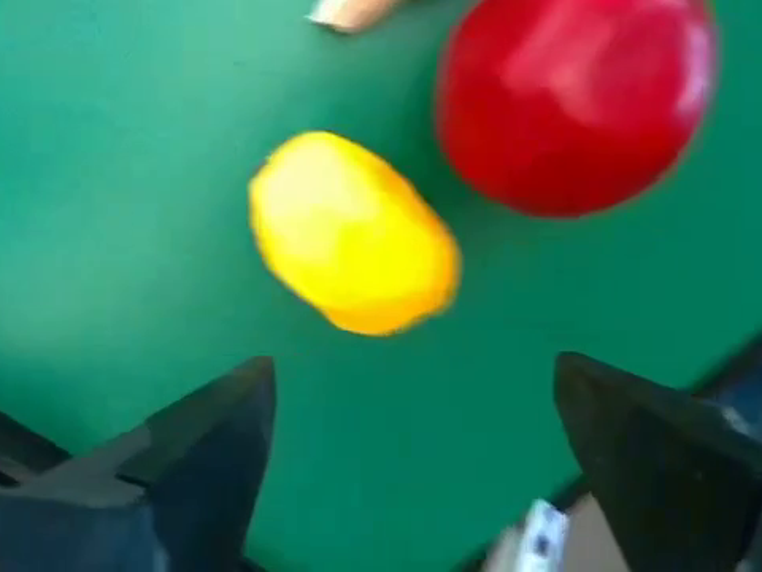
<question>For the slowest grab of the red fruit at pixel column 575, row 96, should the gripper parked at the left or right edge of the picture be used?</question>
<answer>left</answer>
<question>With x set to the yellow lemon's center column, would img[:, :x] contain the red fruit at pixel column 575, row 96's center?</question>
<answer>no</answer>
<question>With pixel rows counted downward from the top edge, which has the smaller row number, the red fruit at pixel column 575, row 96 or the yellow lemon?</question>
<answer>the red fruit</answer>
